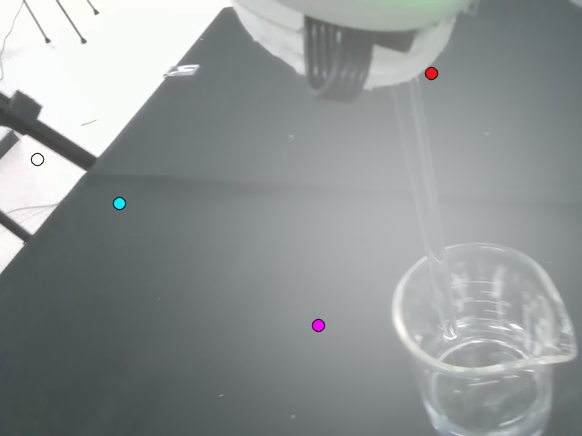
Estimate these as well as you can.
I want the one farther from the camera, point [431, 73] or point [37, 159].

Point [37, 159].

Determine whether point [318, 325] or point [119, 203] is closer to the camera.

Point [318, 325].

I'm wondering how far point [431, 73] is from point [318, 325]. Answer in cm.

28.3 cm.

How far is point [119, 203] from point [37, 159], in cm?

196.0 cm.

